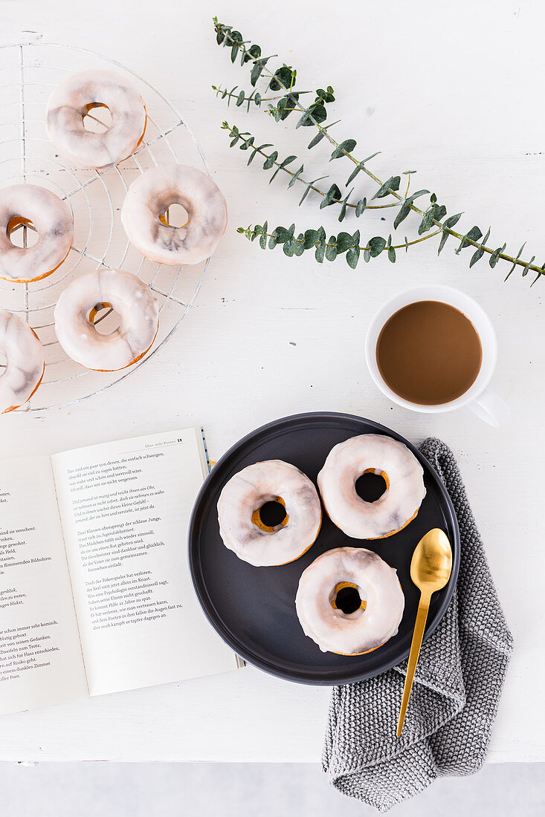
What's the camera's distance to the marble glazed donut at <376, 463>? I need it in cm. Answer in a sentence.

It's roughly 67 cm from the lens.

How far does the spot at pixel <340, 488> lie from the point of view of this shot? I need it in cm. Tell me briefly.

Somewhere near 67 cm.

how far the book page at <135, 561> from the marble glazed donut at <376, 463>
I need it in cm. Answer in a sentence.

It comes to 22 cm.

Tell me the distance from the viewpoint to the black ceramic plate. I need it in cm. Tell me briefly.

Roughly 71 cm from the viewpoint.

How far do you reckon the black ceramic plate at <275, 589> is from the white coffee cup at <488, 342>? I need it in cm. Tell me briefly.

Estimated: 25 cm.

